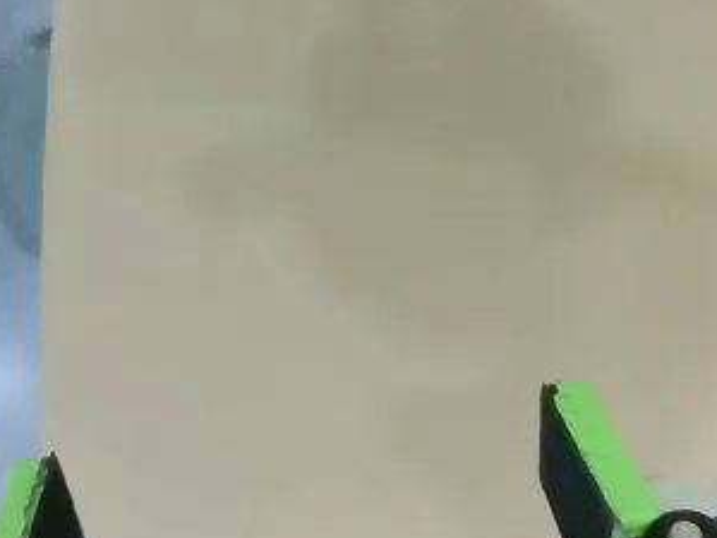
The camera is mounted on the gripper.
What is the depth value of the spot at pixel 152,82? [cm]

Maybe 40 centimeters.

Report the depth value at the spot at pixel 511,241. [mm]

I'd estimate 409 millimeters.

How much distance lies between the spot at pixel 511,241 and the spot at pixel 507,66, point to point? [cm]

roughly 8 centimeters

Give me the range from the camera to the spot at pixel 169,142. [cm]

Approximately 41 centimeters.

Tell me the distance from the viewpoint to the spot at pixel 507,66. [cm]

Somewhere near 38 centimeters.

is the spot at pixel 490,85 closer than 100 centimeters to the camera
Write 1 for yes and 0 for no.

1

